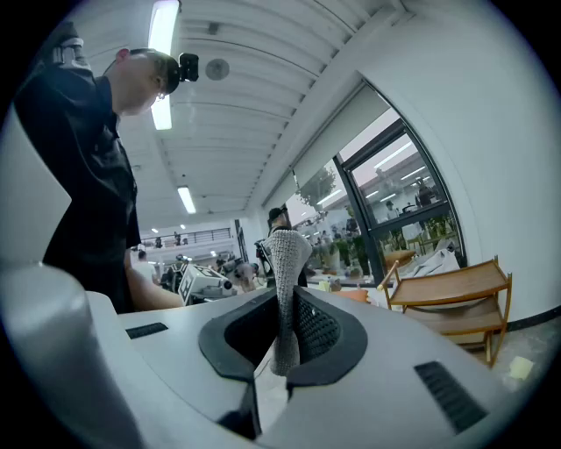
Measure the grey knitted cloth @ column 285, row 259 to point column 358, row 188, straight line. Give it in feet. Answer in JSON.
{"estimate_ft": 5.3}
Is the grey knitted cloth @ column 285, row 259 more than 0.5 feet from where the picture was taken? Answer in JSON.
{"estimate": false}
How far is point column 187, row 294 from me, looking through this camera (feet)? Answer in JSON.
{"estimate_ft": 0.6}
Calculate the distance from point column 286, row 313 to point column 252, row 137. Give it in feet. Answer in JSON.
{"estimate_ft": 7.5}
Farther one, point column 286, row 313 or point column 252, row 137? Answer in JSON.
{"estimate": "point column 252, row 137"}
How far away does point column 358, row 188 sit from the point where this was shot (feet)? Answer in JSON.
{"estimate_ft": 4.6}
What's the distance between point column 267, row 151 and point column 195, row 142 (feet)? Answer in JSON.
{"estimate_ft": 4.0}
